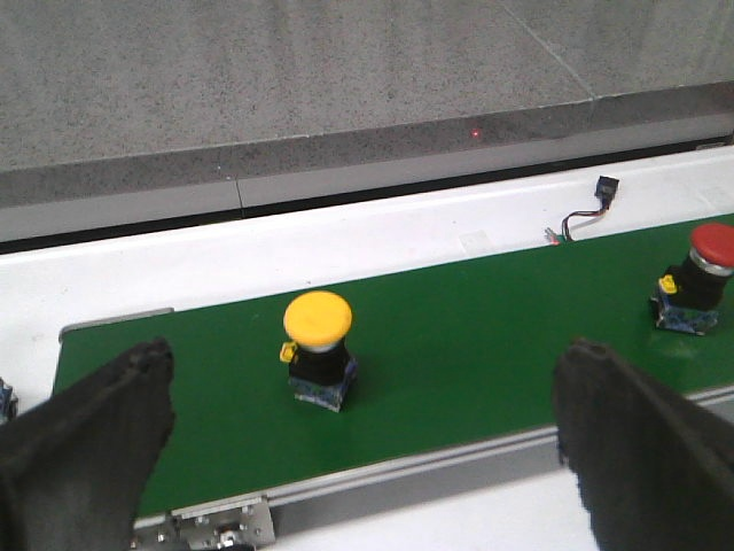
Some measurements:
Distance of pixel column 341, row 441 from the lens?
Approximately 0.339 metres.
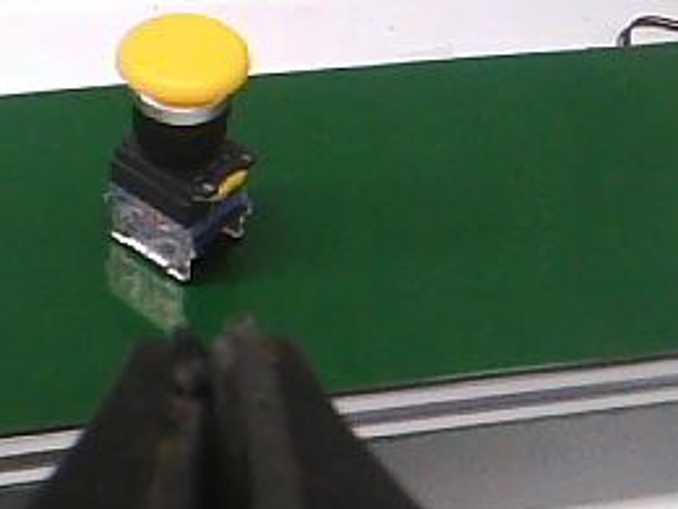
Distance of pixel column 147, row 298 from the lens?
Approximately 0.386 metres.
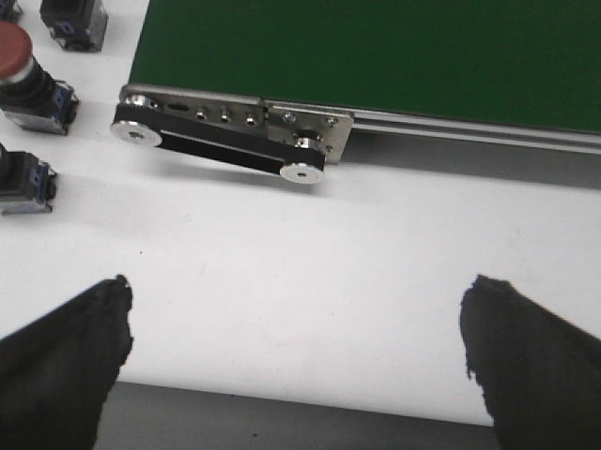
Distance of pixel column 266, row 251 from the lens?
Approximately 0.299 metres.
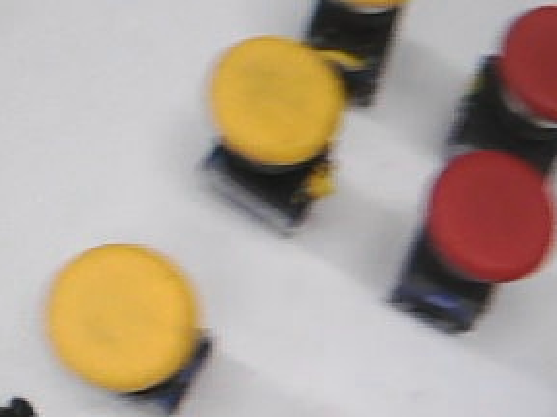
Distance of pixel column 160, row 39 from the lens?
Approximately 0.347 metres.
